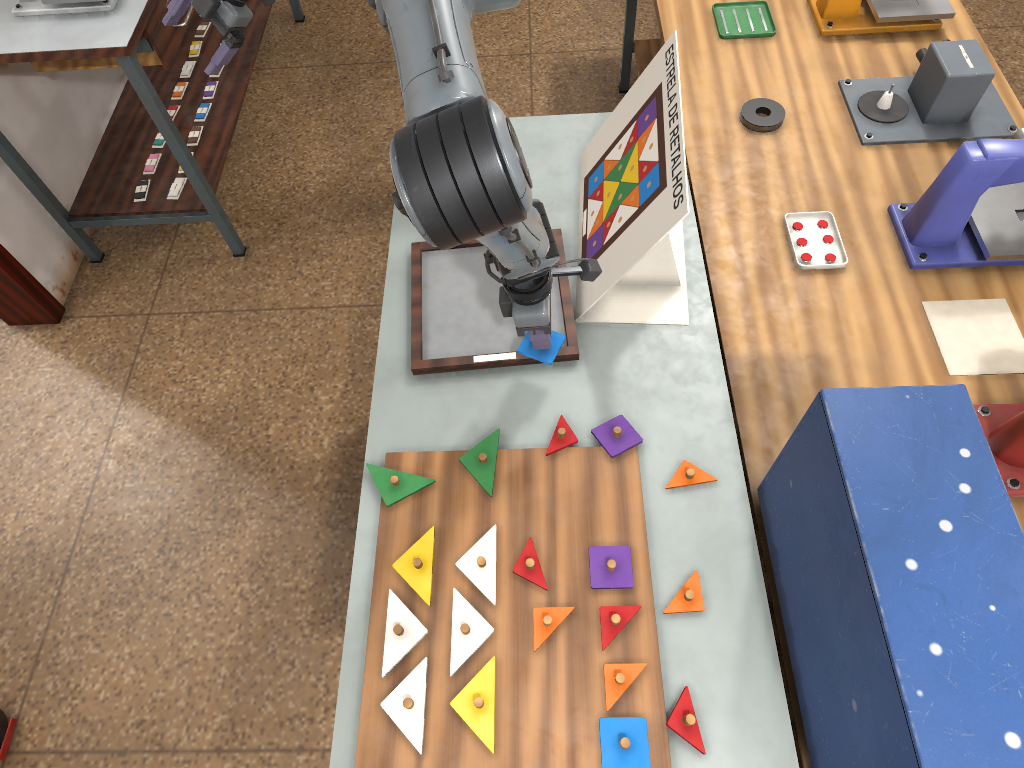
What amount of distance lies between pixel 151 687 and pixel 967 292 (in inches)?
78.46

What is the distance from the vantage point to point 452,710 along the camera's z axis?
890 mm

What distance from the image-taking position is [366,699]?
903 millimetres

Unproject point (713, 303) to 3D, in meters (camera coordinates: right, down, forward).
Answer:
(0.358, -0.143, 1.235)

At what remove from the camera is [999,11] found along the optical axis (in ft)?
9.569

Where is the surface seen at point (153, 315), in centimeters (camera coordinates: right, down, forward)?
(-120.9, -23.1, 234.6)

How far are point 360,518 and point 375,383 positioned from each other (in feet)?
0.772

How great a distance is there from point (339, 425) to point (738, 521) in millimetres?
1375

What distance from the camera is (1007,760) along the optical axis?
595 millimetres

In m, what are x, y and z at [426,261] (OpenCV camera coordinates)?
(-0.156, -0.224, 1.272)

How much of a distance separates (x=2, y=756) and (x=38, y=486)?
72.1 cm

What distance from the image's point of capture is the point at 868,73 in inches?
59.80

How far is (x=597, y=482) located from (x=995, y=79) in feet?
4.217

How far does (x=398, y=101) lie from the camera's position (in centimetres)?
284.8

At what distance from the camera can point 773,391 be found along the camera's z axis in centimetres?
113.1

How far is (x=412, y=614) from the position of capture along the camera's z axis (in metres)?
0.949

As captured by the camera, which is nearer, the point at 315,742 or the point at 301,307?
the point at 315,742

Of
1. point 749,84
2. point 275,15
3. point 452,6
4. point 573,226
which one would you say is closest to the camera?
point 452,6

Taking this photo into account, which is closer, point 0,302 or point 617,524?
point 617,524

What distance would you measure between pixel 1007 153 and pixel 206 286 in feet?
7.380

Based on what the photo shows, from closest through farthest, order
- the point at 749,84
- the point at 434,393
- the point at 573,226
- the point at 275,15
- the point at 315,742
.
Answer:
the point at 434,393, the point at 573,226, the point at 749,84, the point at 315,742, the point at 275,15

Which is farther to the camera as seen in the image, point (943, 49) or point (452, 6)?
point (943, 49)

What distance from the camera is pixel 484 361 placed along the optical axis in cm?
114.4
